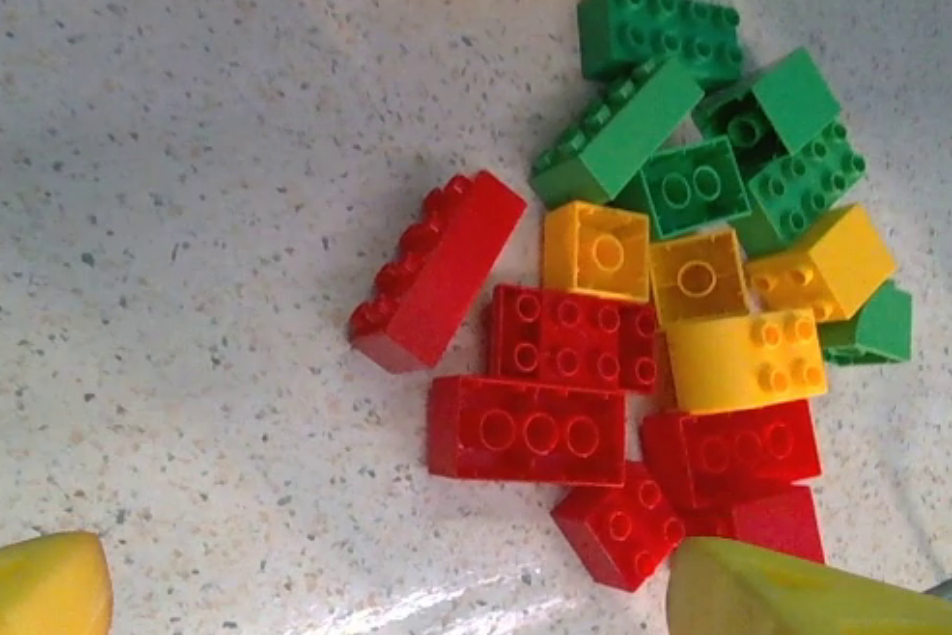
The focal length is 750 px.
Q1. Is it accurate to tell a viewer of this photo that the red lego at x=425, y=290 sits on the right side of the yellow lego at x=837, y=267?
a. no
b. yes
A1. a.

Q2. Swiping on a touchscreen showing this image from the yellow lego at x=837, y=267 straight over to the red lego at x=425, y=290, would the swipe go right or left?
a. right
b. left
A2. b.

